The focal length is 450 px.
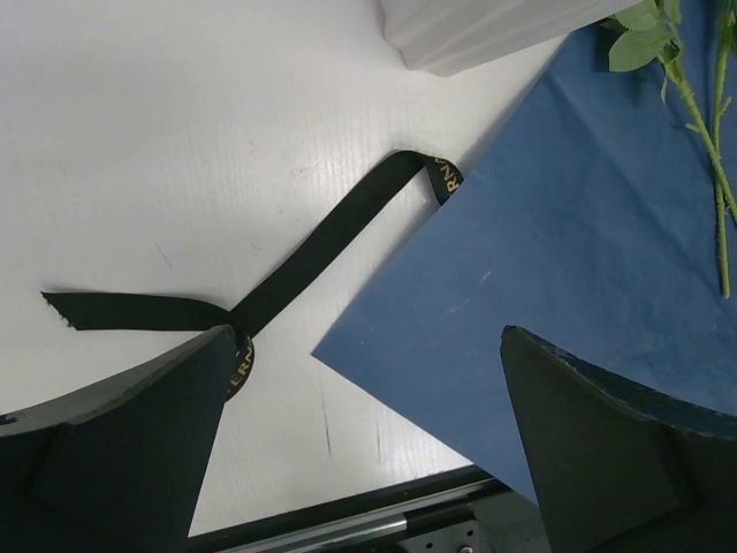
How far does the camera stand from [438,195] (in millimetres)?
313

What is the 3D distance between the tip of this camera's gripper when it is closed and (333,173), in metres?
0.178

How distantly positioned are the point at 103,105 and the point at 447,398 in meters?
0.312

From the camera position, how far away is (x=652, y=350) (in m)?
0.416

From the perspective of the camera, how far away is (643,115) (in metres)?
0.351

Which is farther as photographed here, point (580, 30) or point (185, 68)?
point (580, 30)

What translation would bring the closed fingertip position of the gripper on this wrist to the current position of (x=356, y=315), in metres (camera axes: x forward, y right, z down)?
(0.179, -0.010, 0.006)

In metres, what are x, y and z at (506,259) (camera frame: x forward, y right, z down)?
(0.345, 0.102, -0.018)

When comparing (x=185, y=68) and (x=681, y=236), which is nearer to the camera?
(x=185, y=68)

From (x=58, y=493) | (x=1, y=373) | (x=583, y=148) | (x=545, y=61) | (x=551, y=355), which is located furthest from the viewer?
(x=583, y=148)

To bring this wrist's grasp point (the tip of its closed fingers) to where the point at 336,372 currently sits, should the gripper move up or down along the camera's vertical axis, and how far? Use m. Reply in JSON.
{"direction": "down", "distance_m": 0.050}

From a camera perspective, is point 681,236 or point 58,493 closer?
point 58,493

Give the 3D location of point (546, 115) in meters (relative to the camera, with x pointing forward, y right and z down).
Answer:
(0.327, 0.127, -0.122)

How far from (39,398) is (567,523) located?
12.61 inches

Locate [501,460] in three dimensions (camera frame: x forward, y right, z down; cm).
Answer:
(40.2, 11.6, 15.8)

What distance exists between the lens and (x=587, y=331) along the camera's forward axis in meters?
0.387

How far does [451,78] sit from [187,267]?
21.7cm

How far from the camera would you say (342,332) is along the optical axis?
1.081 ft

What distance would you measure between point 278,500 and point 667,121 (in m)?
0.433

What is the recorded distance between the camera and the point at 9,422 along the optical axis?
0.237ft

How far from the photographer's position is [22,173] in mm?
256

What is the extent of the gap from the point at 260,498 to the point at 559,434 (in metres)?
0.309

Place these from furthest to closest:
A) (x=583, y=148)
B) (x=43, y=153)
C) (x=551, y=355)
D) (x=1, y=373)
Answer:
(x=583, y=148) → (x=1, y=373) → (x=43, y=153) → (x=551, y=355)

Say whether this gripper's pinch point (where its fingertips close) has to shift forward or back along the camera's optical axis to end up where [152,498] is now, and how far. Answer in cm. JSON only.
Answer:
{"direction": "back", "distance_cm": 5.5}

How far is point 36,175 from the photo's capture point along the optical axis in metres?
0.258

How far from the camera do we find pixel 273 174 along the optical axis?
0.955 feet

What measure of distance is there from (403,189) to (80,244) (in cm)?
20.9
